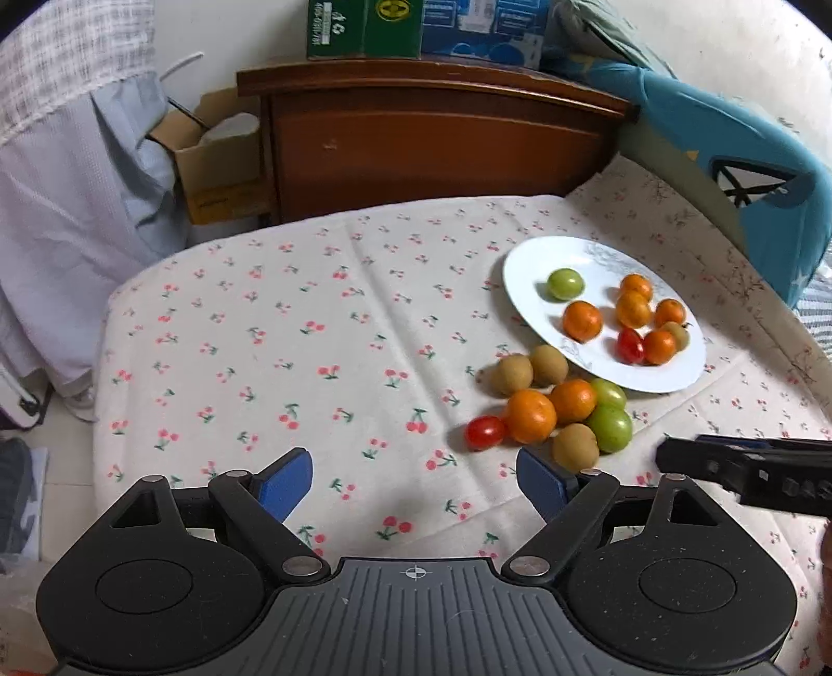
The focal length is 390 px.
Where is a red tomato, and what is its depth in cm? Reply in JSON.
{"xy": [485, 432], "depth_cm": 21.4}
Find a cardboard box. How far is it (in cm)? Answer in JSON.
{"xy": [219, 156], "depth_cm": 43.9}
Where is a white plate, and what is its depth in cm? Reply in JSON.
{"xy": [531, 260], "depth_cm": 34.3}
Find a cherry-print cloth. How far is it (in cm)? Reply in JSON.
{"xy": [312, 338], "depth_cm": 26.7}
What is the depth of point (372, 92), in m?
0.334
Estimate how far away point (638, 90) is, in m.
0.364
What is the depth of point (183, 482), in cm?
18.4
